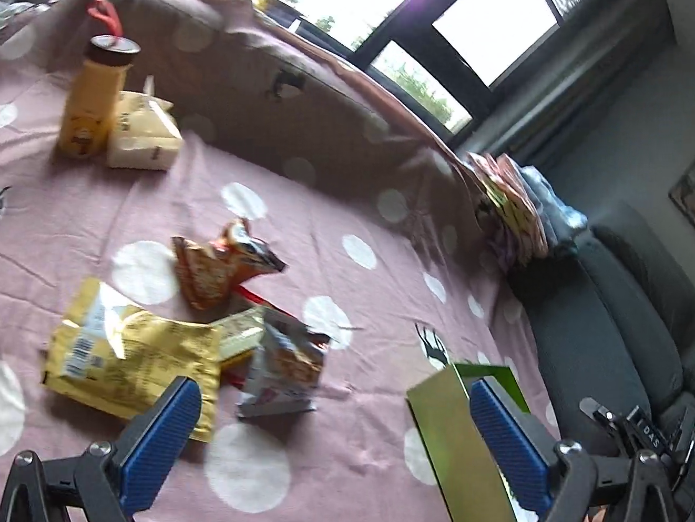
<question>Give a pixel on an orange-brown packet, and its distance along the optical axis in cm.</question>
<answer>(222, 270), 26.4 centimeters</answer>
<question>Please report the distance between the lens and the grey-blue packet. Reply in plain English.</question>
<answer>Estimated at 23.3 centimeters.</answer>
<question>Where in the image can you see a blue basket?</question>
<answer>This photo doesn't show any blue basket.</answer>
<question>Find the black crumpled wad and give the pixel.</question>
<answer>I can't see the black crumpled wad here.</answer>
